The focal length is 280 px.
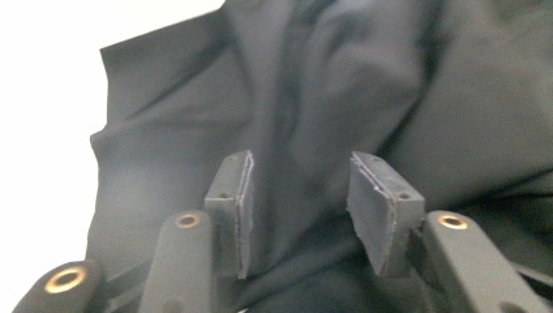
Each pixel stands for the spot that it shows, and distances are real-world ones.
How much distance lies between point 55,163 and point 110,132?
36 millimetres

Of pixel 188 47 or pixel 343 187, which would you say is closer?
pixel 343 187

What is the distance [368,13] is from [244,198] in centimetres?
16.3

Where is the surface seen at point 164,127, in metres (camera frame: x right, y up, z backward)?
(-0.068, 0.018, -0.172)

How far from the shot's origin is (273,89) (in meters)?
0.17

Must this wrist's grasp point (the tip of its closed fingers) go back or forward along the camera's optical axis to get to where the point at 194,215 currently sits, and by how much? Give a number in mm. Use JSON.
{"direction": "back", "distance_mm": 43}

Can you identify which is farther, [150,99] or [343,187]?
[150,99]

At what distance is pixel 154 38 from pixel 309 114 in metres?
0.12

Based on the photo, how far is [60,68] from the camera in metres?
0.19

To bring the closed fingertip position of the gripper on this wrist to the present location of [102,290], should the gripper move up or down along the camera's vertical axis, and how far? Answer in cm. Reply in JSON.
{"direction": "down", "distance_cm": 2.0}

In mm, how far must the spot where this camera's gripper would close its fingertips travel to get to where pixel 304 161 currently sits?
40

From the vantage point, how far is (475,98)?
151 mm

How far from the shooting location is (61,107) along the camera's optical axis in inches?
7.13

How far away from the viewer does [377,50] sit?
0.17 m

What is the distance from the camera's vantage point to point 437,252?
0.195 ft

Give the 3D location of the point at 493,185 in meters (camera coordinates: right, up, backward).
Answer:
(0.098, -0.013, -0.126)

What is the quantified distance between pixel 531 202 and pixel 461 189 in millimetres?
28

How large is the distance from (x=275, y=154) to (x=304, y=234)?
4.8 cm

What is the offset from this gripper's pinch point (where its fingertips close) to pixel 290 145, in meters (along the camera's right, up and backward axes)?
(-0.001, 0.013, -0.047)

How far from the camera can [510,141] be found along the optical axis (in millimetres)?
134

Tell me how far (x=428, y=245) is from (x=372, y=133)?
0.10 meters

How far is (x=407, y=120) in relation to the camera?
6.27 inches

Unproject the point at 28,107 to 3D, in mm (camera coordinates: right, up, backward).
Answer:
(-159, 31, -181)

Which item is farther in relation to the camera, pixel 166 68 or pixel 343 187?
pixel 166 68

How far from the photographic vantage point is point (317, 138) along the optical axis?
0.513 feet
